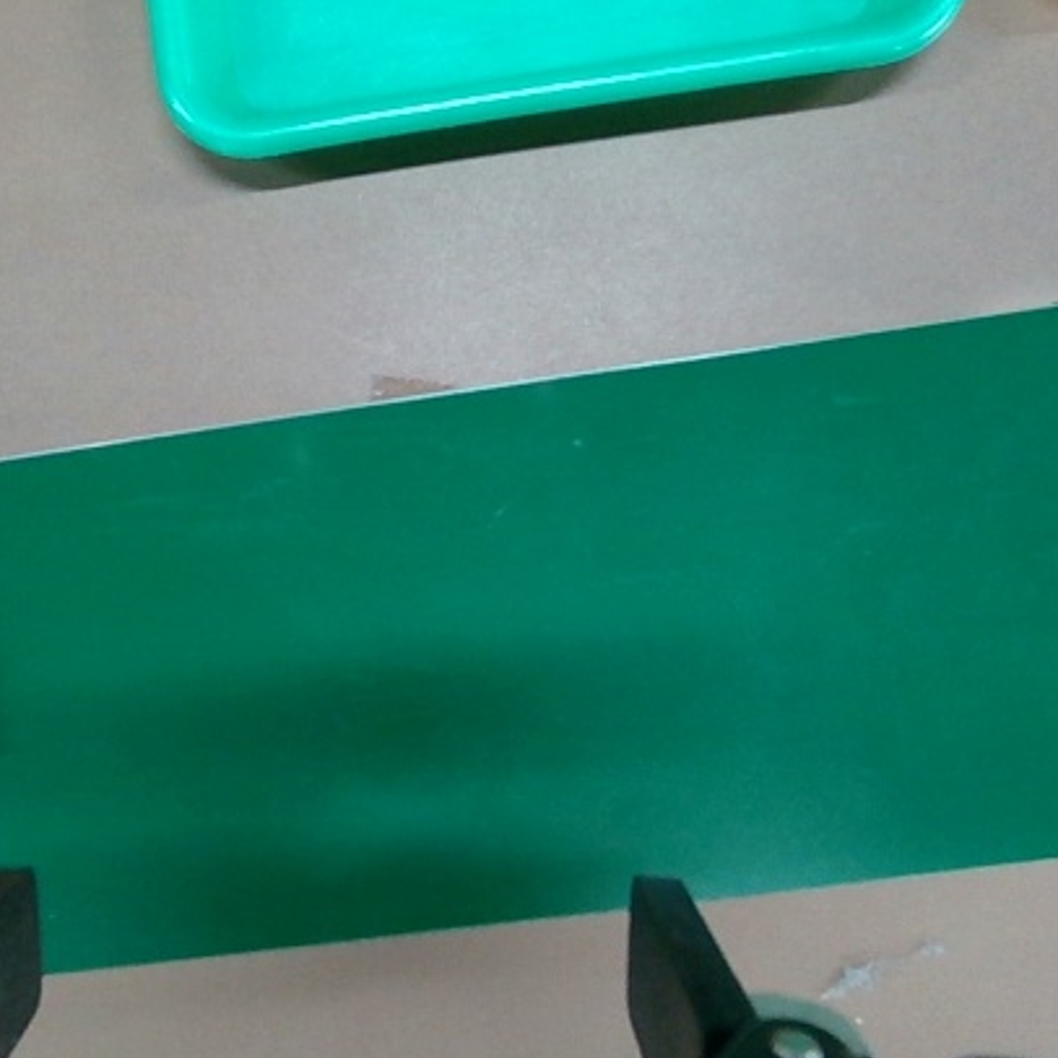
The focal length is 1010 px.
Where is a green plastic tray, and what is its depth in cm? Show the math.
Location: (313, 24)
Edges: (154, 31), (939, 31)
Span in pixels = 939 − 154 = 785 px
Physical span ≈ 24.3 cm
Distance = focal length × physical span ÷ span in pixels = 1010 × 24.3 ÷ 785 = 31.3 cm
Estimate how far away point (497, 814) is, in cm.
28.0
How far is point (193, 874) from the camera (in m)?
0.287
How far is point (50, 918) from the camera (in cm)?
29.0
